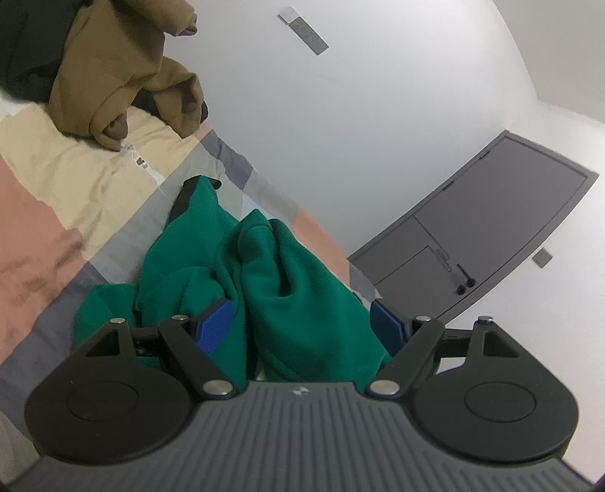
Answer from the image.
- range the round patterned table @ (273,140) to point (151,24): not in view
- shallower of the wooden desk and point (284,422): no wooden desk in this image
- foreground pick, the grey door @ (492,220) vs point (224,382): point (224,382)
